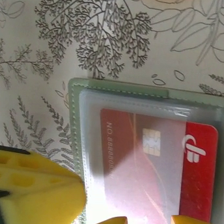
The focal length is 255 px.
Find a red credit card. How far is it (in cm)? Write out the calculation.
Position in the image: (200, 171)
Edges: (182, 170), (215, 172)
Size in pixels = √((215 - 182)² + (172 - 170)²) = 33 px
Real size ≈ 1.3 cm
Distance = focal length × real size / size in pixels = 255 × 1.3 / 33 = 10.0 cm
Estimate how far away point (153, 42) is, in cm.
10.6
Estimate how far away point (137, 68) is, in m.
0.114
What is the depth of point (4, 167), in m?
0.111
